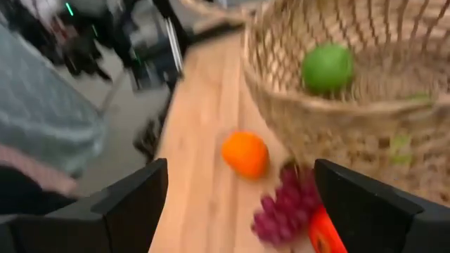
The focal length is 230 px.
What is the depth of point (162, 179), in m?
0.096
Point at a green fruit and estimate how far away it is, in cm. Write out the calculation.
Location: (327, 67)
Edges: (301, 72), (353, 64)
Size in the image = sqrt((353 - 301)^2 + (72 - 64)^2) = 53 px
Actual size: about 8.4 cm
Distance = focal length * actual size / size in the image = 230 * 8.4 / 53 = 36.5 cm
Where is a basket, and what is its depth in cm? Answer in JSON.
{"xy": [364, 127], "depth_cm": 16.1}
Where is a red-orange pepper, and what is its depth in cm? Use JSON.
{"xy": [327, 235], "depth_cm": 23.5}
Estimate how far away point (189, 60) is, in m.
0.701
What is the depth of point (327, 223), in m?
0.239
